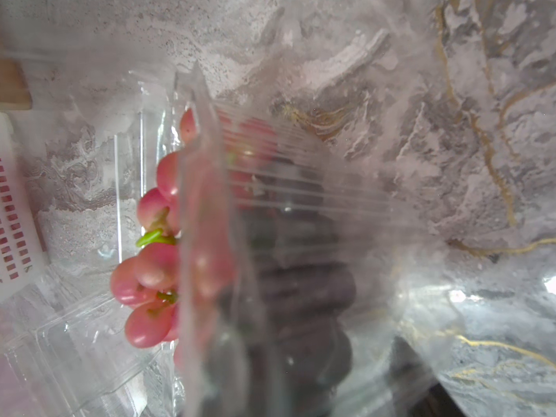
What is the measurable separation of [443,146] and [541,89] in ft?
0.109

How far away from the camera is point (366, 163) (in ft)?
0.380

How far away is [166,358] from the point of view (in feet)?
0.922

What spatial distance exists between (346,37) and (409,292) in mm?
110

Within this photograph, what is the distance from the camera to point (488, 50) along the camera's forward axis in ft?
0.263

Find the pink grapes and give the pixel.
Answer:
[152, 263]

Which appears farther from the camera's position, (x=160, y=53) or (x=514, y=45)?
(x=160, y=53)

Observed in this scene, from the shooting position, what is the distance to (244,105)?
14.7cm

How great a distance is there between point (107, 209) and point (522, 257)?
304 mm

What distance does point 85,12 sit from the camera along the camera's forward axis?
20.7 cm

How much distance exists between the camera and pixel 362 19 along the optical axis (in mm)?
101

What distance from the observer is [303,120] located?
0.129m

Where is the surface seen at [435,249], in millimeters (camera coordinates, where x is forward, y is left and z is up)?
(107, -69, -17)

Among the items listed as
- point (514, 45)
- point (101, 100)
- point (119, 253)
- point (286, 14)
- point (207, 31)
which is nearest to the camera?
point (514, 45)

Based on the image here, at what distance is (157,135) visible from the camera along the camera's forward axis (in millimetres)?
198

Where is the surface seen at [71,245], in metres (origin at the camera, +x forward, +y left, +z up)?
(0.339, 0.231, -0.038)

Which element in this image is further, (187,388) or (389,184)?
(389,184)

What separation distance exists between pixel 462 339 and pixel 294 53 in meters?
0.146
